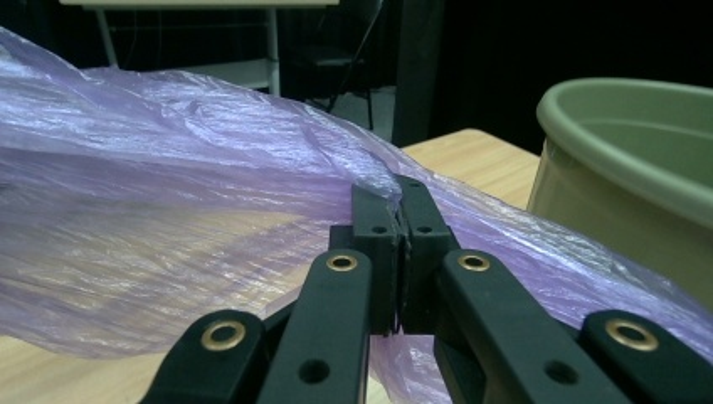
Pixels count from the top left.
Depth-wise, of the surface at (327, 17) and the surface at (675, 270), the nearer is the surface at (675, 270).
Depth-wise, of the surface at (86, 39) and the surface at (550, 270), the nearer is the surface at (550, 270).
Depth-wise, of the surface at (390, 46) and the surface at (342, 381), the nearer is the surface at (342, 381).
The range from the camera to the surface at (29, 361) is 265 mm.
